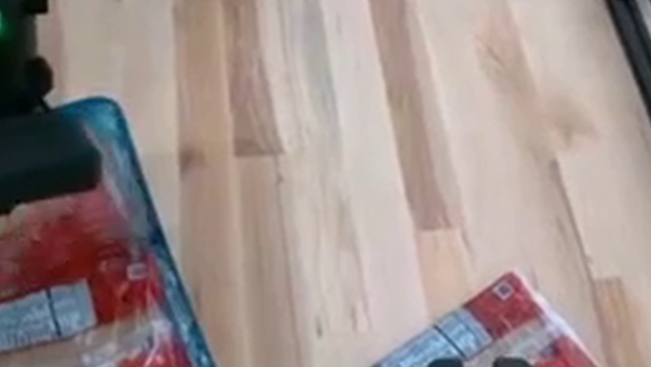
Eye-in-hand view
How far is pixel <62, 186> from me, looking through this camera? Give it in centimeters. That's 45.6 centimeters.
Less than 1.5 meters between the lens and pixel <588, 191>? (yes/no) yes
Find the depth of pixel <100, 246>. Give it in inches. 22.5 inches from the camera.
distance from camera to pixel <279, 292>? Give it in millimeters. Roughly 607 millimeters.
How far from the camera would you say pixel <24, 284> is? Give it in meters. Maybe 0.556 meters.
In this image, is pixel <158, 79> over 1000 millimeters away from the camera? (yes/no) no
